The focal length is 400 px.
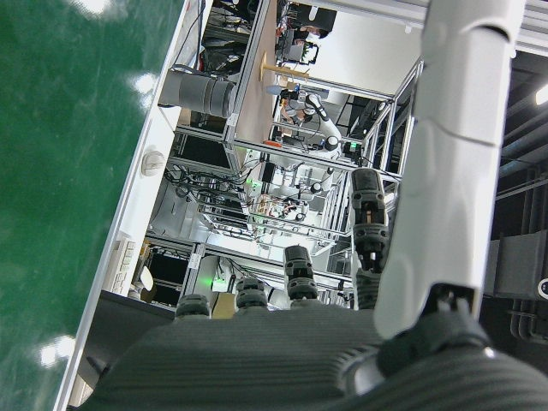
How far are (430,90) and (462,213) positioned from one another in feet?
0.08

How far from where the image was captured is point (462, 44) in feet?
0.23

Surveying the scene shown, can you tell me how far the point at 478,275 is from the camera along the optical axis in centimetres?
6.7

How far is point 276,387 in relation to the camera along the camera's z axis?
0.08m

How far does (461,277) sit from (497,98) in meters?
0.03

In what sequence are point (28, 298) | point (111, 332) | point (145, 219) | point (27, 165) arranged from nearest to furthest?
point (27, 165), point (28, 298), point (111, 332), point (145, 219)

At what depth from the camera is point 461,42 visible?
2.80 inches

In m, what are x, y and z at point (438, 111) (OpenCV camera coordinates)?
(0.029, -0.017, 0.071)

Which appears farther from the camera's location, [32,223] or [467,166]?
[32,223]

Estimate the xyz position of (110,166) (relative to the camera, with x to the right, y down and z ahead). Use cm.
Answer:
(-9.4, -2.4, 22.7)

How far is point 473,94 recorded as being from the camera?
70 millimetres

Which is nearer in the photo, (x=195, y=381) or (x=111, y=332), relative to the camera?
(x=195, y=381)

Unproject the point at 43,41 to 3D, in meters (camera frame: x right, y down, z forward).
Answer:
(-0.086, -0.062, 0.146)

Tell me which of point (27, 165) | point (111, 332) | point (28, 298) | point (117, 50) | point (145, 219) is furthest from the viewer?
point (145, 219)

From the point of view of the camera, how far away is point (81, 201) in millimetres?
204

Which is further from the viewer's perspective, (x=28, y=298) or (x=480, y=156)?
(x=28, y=298)

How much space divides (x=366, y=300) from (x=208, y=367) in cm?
9.8

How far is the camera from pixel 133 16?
8.36 inches

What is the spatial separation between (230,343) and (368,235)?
11.0cm

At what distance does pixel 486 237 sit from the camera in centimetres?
7.0

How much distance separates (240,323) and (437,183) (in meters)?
0.05

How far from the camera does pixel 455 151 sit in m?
0.07
